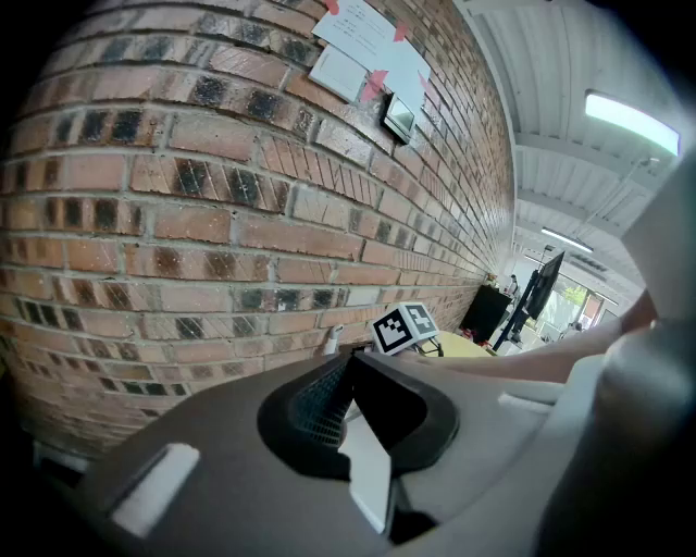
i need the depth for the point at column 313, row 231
28.7 cm
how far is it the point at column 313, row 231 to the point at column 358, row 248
11.7 cm
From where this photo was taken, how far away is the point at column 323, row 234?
30.1 cm
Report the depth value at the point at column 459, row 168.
49.6 cm
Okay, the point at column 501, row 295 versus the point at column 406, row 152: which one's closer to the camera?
the point at column 406, row 152
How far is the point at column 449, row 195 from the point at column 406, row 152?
30.3 cm
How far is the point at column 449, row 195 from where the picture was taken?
51.6 cm
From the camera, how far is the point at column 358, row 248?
36.5 cm
